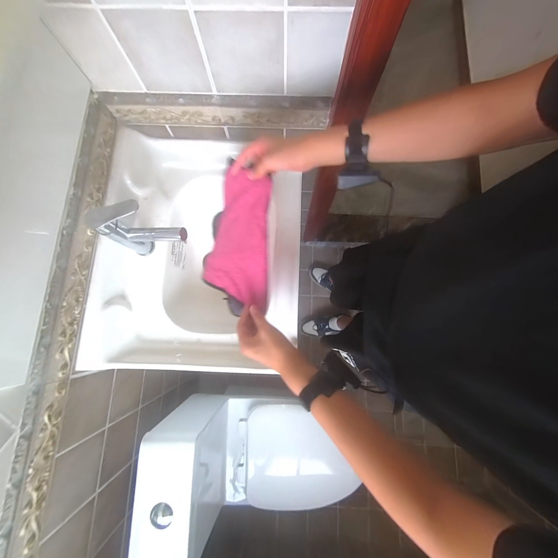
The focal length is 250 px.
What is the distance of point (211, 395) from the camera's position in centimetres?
101.4

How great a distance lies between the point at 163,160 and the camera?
674 millimetres

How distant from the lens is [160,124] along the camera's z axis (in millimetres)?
629

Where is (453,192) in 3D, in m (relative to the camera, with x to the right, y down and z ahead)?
(0.941, -0.467, 1.341)

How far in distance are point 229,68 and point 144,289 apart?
53.1 centimetres

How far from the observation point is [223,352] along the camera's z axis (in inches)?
23.37

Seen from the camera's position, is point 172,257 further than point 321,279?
No

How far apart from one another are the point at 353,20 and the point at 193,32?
0.873 feet

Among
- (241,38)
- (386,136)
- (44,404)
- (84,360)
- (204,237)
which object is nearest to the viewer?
(386,136)

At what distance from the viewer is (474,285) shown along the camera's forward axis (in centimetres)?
25.5

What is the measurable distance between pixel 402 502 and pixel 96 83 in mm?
874

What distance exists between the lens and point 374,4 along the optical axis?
37.2 centimetres

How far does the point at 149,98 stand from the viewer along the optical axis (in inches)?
21.62

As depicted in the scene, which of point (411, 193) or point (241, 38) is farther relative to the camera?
point (411, 193)

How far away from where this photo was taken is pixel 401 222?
1460 millimetres

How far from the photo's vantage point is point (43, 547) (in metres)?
0.490

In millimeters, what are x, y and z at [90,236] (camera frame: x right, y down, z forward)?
(-421, -94, 554)

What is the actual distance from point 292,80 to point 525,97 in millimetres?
388

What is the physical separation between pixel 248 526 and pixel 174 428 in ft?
3.480

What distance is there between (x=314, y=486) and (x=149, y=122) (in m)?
1.371

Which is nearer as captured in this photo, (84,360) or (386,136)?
(386,136)

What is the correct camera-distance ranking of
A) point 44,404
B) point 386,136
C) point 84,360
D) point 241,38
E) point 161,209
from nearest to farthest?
point 386,136 < point 241,38 < point 44,404 < point 84,360 < point 161,209

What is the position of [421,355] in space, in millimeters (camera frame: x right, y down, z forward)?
(185, 99, 323)
